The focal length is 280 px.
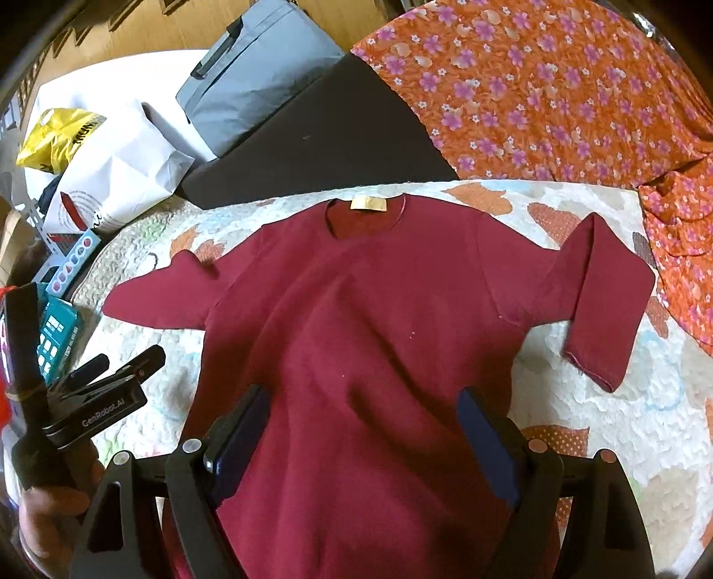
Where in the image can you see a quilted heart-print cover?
[614, 427]

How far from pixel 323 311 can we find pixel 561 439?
24.8 cm

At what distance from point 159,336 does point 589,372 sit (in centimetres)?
53.1

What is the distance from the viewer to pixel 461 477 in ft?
0.516

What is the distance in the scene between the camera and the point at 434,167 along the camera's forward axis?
0.417 meters

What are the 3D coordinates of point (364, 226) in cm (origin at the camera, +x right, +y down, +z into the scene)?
(0.9, -11.5, 34.6)

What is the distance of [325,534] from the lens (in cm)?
14.7

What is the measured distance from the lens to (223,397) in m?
0.246

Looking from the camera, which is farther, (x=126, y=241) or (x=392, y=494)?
(x=126, y=241)

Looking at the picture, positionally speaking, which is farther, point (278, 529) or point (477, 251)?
point (477, 251)

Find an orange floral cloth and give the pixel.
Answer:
(556, 93)

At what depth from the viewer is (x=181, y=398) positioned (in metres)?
0.272

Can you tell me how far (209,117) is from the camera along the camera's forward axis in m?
0.419

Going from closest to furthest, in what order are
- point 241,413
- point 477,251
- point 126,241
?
point 241,413, point 477,251, point 126,241

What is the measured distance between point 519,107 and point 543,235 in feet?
0.736

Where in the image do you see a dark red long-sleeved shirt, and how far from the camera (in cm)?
(366, 329), 24.6 cm

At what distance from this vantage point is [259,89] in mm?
370

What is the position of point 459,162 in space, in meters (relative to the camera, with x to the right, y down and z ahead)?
(0.175, -0.264, 0.399)

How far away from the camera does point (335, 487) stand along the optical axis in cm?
16.9
